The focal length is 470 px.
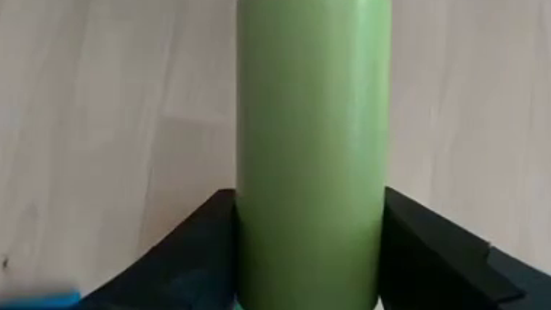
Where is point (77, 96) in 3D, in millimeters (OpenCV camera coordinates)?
(-102, -30, 236)

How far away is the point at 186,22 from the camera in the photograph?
24.2 cm

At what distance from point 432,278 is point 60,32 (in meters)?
0.229

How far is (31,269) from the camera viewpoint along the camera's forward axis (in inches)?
9.03

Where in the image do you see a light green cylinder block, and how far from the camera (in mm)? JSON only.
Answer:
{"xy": [314, 136], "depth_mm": 82}

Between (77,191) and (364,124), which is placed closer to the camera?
(364,124)

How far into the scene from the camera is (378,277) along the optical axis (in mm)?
95

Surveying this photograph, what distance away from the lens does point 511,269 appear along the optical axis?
69 mm

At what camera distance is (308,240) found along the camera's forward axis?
85 mm

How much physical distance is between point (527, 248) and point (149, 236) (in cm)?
18.8

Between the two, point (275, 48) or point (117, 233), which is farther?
point (117, 233)

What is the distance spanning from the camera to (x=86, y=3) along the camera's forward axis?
0.240m

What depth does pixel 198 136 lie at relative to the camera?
9.36 inches

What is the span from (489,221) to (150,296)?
0.219m

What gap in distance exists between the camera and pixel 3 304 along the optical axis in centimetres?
22.7

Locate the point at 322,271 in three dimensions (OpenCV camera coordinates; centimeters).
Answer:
(0.8, 2.1, 8.6)

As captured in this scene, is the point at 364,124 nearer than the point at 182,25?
Yes

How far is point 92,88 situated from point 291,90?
18.5cm
